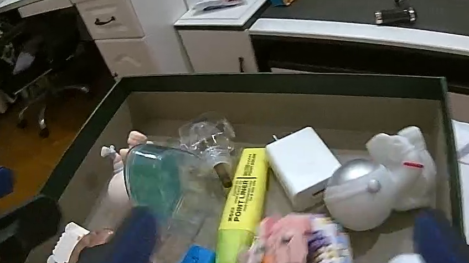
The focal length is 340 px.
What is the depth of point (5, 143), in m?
1.609
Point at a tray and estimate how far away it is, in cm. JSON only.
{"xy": [279, 83], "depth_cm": 25.4}
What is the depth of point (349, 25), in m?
1.001
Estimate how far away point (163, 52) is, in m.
1.151
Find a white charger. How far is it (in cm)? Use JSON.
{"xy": [302, 166], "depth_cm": 22.6}
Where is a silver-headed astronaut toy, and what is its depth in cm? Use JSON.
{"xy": [374, 182], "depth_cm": 18.0}
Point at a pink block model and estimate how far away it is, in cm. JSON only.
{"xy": [299, 257], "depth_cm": 17.0}
